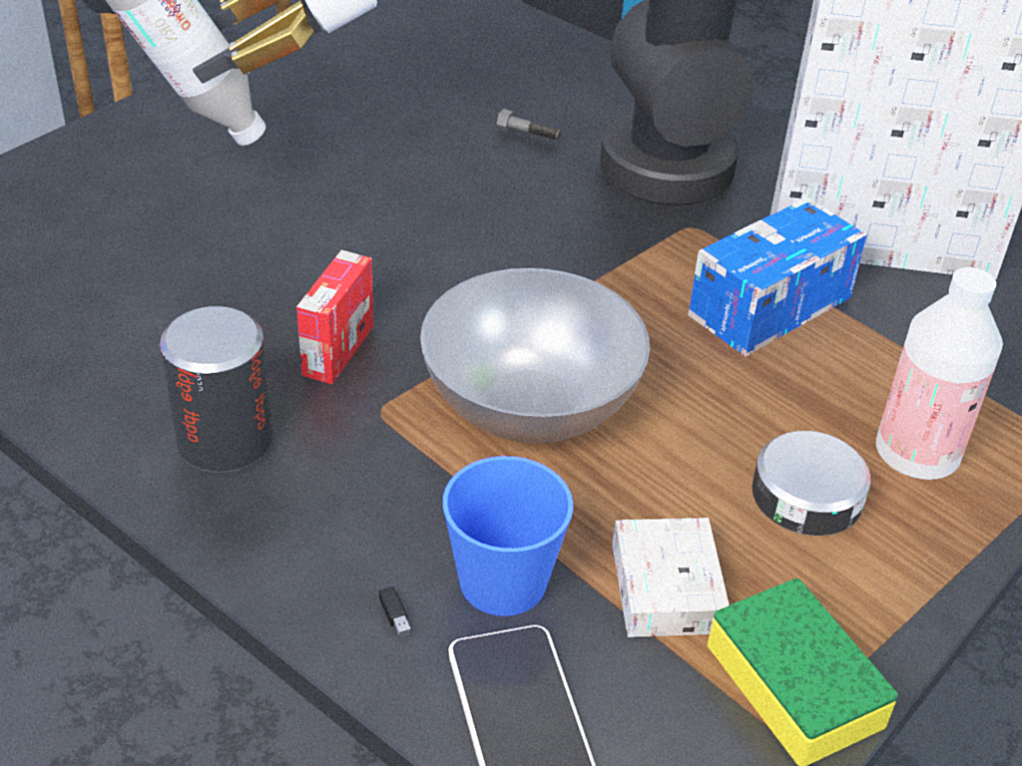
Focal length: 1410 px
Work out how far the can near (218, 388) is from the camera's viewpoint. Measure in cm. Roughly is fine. approx. 102 cm
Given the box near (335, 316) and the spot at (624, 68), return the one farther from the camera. the spot at (624, 68)
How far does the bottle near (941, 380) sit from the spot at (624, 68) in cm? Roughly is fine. approx. 48 cm
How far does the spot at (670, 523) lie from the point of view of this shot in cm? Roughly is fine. approx. 102 cm
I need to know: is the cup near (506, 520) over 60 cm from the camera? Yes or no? yes
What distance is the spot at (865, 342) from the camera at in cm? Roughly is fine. approx. 123 cm
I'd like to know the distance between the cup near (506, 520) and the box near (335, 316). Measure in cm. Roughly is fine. approx. 23 cm
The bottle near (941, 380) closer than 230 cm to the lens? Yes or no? yes
